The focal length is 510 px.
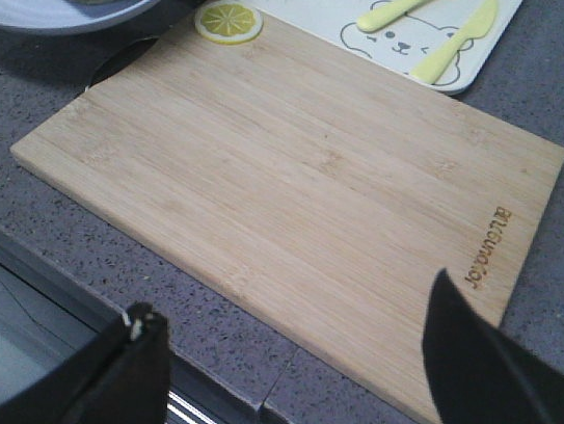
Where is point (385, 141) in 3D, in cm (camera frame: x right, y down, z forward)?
(7.8, -5.3, 38.3)

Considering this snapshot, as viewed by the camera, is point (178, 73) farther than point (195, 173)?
Yes

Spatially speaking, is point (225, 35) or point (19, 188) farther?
point (225, 35)

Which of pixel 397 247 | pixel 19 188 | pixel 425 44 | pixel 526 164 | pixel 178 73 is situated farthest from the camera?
pixel 425 44

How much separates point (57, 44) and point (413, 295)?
1.170 feet

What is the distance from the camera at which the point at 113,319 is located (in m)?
0.323

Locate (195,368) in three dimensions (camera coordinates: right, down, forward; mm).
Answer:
(-49, 90, 298)

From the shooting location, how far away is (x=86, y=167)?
1.151 ft

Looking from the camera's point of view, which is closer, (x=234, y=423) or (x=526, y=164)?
(x=234, y=423)

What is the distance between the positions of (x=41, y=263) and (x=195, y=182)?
11.1 cm

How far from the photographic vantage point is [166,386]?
0.116 m

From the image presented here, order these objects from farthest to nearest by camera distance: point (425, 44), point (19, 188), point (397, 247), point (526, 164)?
point (425, 44) > point (526, 164) > point (19, 188) > point (397, 247)

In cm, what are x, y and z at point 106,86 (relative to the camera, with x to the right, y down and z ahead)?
(-13.5, -9.6, 39.3)

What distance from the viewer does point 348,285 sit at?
0.314 metres

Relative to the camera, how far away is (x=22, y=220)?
0.340 meters

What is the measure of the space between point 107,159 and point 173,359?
14.5 cm

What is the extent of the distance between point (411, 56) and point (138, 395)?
1.408ft

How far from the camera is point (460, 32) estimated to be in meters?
0.483

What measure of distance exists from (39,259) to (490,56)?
418 mm

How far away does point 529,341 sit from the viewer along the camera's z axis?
32.1 cm

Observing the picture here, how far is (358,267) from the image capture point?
0.321m

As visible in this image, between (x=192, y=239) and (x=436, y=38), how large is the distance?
31.2 cm

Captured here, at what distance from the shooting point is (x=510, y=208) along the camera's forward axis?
0.357 meters
